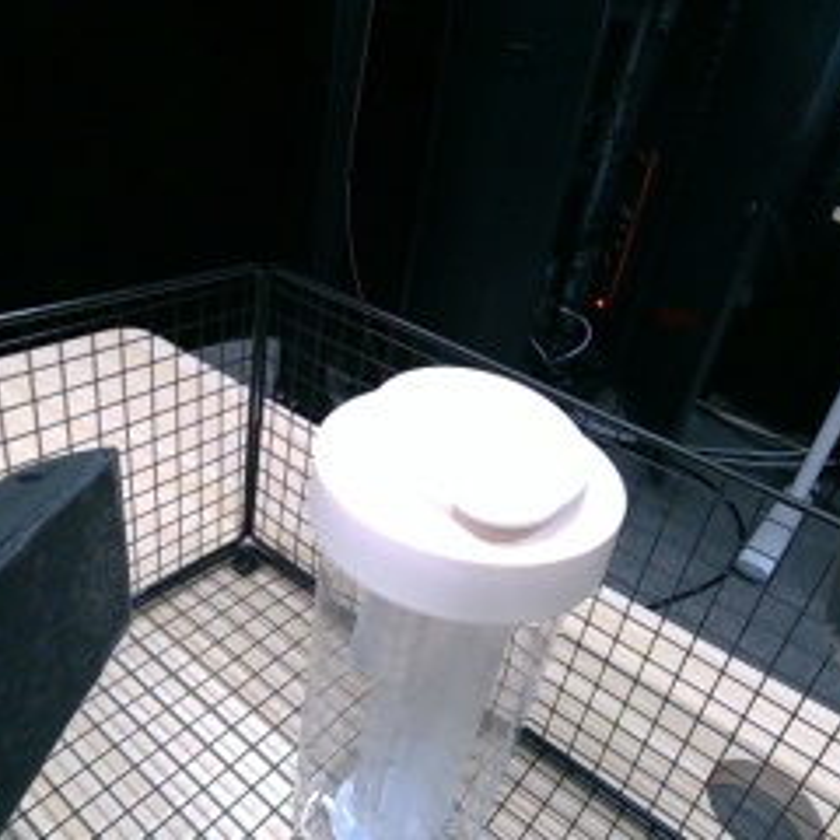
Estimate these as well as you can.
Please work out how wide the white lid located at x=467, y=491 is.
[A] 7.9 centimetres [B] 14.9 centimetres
A
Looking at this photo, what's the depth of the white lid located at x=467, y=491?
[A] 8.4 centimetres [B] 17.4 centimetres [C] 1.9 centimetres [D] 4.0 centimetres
B
